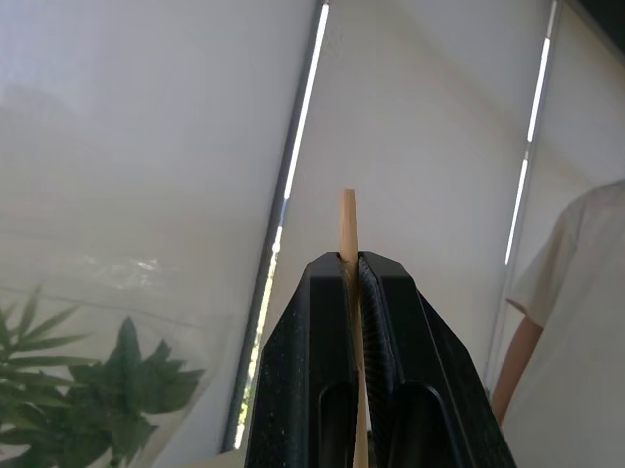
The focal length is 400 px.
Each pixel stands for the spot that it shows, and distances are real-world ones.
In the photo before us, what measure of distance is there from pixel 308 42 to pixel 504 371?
2.763 ft

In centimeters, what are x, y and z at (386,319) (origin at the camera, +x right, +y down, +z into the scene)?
(1.3, 1.5, 6.9)

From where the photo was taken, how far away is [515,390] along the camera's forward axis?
78.8 centimetres

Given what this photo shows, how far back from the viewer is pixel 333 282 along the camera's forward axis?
0.075 metres

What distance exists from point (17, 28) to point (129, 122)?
19.1 centimetres

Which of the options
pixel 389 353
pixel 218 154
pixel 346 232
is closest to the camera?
pixel 389 353

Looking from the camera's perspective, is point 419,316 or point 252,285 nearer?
point 419,316

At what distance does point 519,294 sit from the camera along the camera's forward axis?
0.797 m

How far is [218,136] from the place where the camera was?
805 mm

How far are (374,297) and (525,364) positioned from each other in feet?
2.795

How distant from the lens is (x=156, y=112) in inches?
28.08

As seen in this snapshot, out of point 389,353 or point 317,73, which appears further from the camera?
point 317,73

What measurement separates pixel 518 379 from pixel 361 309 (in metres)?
0.852

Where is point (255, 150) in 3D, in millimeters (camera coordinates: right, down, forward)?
(-124, -182, 864)

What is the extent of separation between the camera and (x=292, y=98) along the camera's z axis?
0.902 meters

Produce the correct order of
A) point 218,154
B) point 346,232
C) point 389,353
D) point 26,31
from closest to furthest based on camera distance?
point 389,353 < point 346,232 < point 26,31 < point 218,154

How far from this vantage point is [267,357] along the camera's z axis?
65 millimetres

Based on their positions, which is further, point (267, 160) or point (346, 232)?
point (267, 160)

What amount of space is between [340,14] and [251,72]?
313mm

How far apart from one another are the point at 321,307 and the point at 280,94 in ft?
2.882

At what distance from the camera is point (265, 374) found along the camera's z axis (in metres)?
0.063

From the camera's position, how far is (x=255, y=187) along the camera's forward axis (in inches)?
34.46

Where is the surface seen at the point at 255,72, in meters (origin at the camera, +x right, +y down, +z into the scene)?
(-0.121, -0.343, 0.836)
